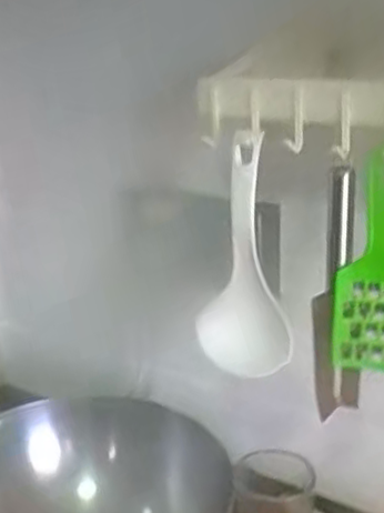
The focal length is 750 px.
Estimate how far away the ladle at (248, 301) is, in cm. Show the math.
Opposite edges: (235, 132), (269, 376)
Physical size ≈ 18.5 cm
Size in the image = √((269 - 235)² + (376 - 132)²) = 246 px
Distance = focal length · physical size / size in the image = 750 · 18.5 / 246 = 56.4 cm
